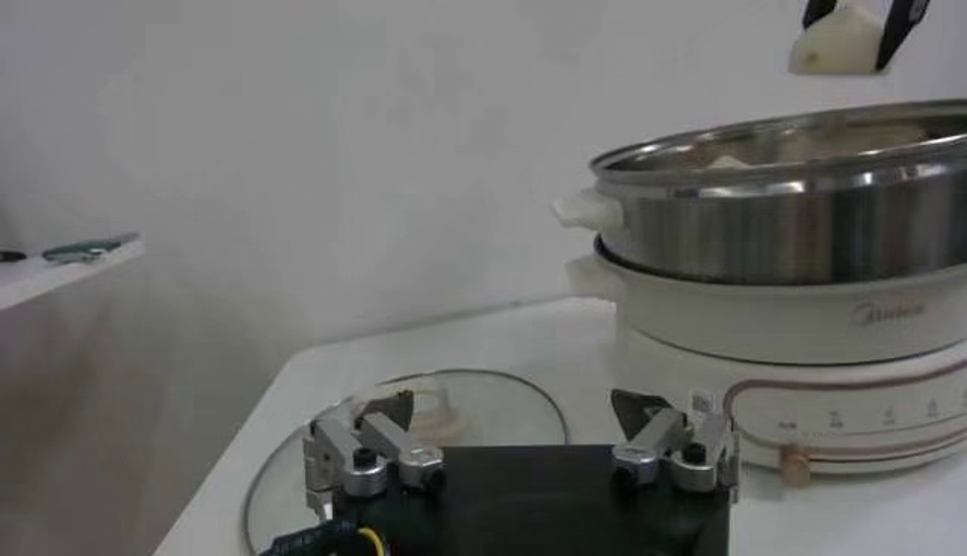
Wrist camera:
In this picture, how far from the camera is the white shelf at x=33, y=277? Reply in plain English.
Depth: 467 millimeters.
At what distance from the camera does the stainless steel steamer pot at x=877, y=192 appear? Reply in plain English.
The camera is 264 millimeters from the stainless steel steamer pot at x=877, y=192.
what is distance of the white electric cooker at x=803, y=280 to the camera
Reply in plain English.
I'd say 290 millimeters.
